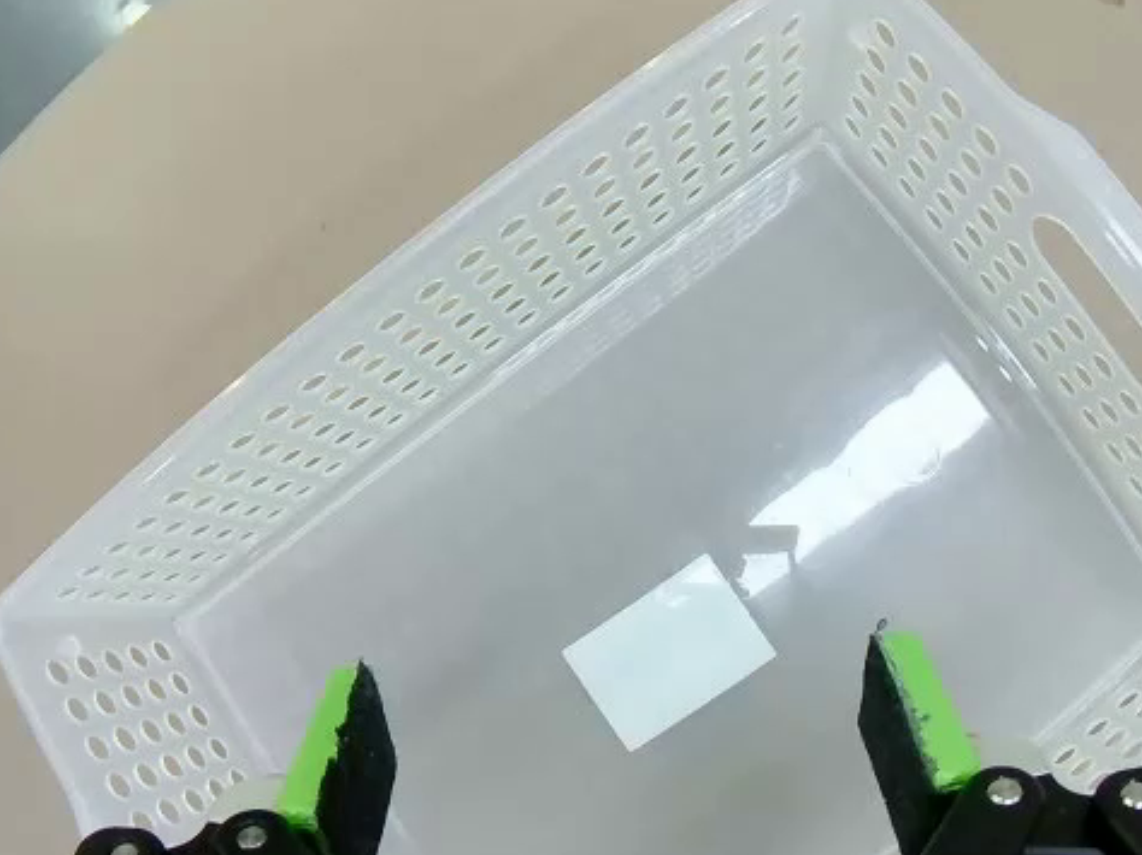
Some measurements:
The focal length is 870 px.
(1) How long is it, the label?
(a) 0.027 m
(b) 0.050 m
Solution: b
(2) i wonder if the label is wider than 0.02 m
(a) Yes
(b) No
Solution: a
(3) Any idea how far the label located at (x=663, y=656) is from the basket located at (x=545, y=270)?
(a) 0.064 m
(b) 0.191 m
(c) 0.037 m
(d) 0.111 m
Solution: d
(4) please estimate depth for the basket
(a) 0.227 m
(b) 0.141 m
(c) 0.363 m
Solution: a
